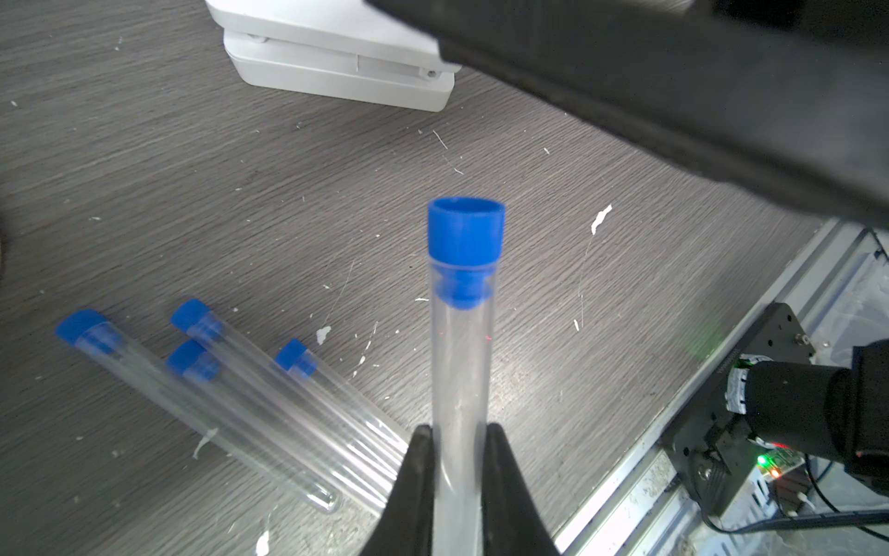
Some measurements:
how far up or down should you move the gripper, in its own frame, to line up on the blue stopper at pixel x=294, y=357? Move 0.034 metres down.
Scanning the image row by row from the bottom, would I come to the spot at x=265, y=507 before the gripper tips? Yes.
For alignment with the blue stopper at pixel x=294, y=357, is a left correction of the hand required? yes
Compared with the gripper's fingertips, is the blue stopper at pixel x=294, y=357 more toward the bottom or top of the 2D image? The blue stopper at pixel x=294, y=357 is nearer the top of the 2D image than the gripper's fingertips.
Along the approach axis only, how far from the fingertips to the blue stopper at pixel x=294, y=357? 0.075 metres more.
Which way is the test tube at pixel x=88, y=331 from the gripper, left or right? My answer: left.
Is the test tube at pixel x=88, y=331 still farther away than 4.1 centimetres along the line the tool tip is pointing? yes
